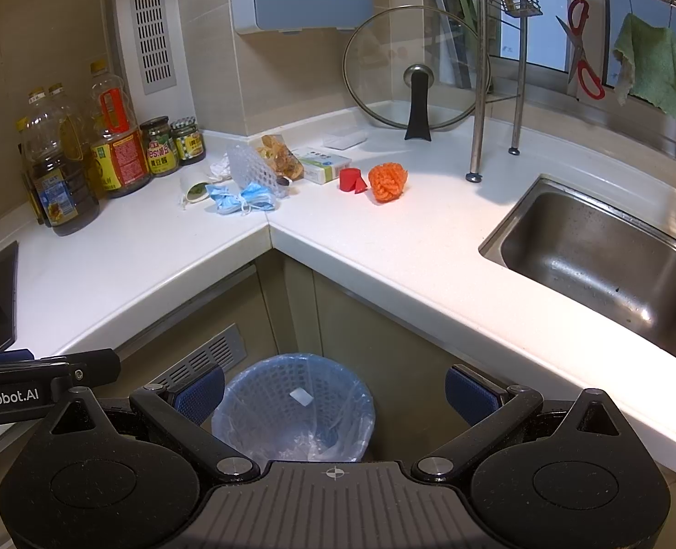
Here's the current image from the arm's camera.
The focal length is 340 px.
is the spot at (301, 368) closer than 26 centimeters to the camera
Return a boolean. false
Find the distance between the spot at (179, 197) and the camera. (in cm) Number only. 54.6
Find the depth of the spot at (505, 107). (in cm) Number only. 66.2
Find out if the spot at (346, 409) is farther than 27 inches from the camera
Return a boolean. false
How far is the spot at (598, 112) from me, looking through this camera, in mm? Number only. 542
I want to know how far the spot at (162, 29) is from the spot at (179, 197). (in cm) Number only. 41.2
